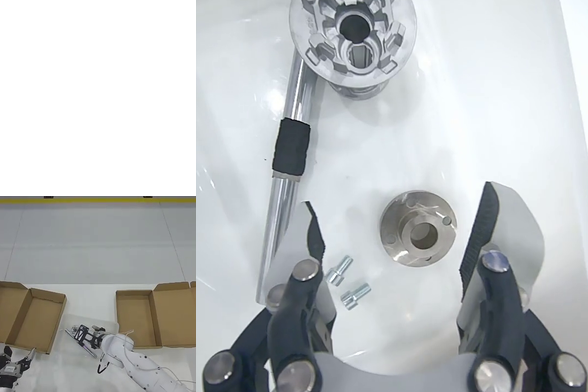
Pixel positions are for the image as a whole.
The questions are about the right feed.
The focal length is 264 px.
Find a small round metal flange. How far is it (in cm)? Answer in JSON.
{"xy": [418, 237], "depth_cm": 19.3}
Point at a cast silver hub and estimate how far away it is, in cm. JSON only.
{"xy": [352, 37], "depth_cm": 12.6}
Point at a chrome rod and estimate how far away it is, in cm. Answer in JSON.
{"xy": [286, 173], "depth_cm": 16.6}
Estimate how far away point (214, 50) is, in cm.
16.3
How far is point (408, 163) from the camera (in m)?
0.192
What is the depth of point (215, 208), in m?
0.176
